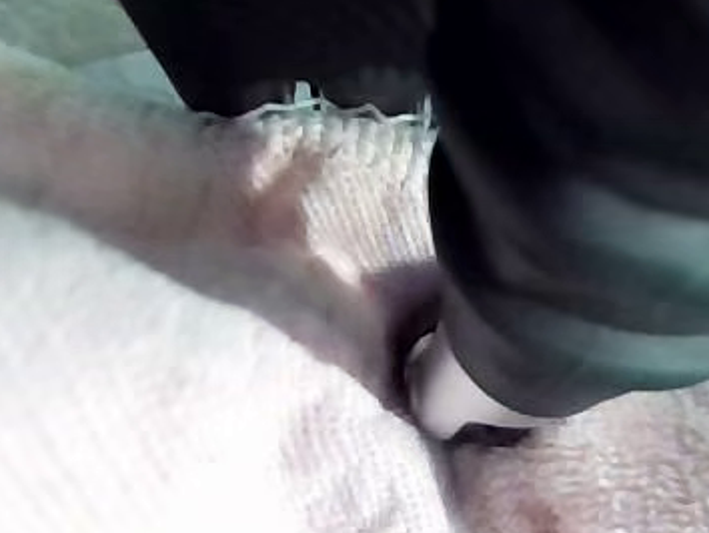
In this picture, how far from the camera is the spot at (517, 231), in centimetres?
7.8
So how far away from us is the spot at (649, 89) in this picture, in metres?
0.061
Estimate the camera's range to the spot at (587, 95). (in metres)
0.065
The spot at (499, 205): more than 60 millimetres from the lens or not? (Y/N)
Y
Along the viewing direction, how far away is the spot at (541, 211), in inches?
2.9
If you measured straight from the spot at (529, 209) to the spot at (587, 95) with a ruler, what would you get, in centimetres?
1.5
